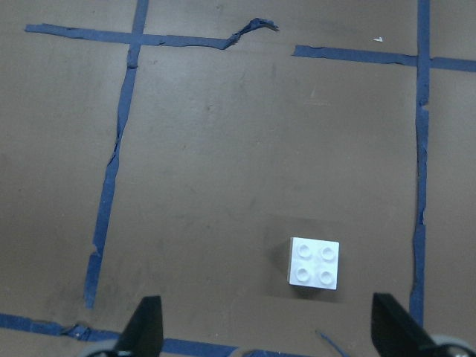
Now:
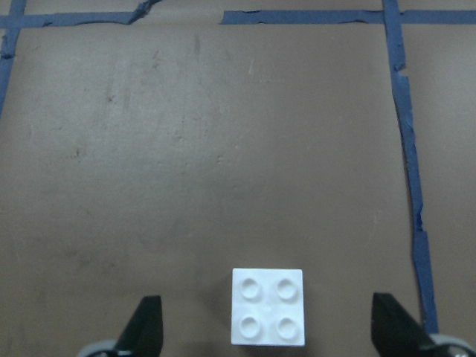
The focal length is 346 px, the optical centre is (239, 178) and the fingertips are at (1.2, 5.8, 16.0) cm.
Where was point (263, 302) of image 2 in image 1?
[312, 260]
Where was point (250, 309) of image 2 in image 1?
[303, 264]
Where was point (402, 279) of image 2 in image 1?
[404, 255]
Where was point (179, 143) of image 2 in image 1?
[257, 145]
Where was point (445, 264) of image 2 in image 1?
[435, 248]
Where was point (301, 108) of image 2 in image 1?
[347, 127]
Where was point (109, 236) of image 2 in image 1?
[206, 207]
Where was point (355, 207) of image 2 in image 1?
[377, 203]
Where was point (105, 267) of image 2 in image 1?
[203, 227]
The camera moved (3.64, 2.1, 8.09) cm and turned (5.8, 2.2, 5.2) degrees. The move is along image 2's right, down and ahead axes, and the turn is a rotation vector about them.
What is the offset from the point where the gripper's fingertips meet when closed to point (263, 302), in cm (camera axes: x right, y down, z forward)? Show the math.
Same point in image 1: (312, 260)
Lens distortion: small
With the camera's turn undone = (312, 260) rotated by (-5.8, -2.2, -5.2) degrees = (309, 291)
Disparity in x = 309 - 263 = 46 px
Pixels from centre = 309 - 239 = 70 px
Depth = (focal length · move right - pixels from centre · move ahead) / disparity = (346 · 3.64 - 70 · 8.09) / 46 = (1259.44 - 566.3) / 46 = 693.14 / 46 = 15.1 cm
Right of the camera = (x - centre x) · depth / focal length = (263 - 239) · 15.1 / 346 = 1.0 cm
Down from the camera = (y - centre y) · depth / focal length = (302 - 178) · 15.1 / 346 = 5.4 cm
Offset = (right, down, depth) - fingertips = (1.0, 5.4, 15.1) - (1.2, 5.8, 16.0) = (-0.2, -0.4, -0.9) cm
Between the fingers? yes
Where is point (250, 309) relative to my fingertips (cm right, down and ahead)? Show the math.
Same point in image 1: (303, 264)
Lens distortion: small
With the camera's turn undone = (303, 264) rotated by (-5.8, -2.2, -5.2) degrees = (300, 296)
Disparity in x = 300 - 250 = 50 px
Pixels from centre = 300 - 239 = 61 px
Depth = (focal length · move right - pixels from centre · move ahead) / disparity = (346 · 3.64 - 61 · 8.09) / 50 = (1259.44 - 493.49) / 50 = 765.95 / 50 = 15.3 cm
Right of the camera = (x - centre x) · depth / focal length = (250 - 239) · 15.3 / 346 = 0.5 cm
Down from the camera = (y - centre y) · depth / focal length = (309 - 178) · 15.3 / 346 = 5.8 cm
Offset = (right, down, depth) - fingertips = (0.5, 5.8, 15.3) - (1.2, 5.8, 16.0) = (-0.7, 0.0, -0.7) cm
Between the fingers? yes
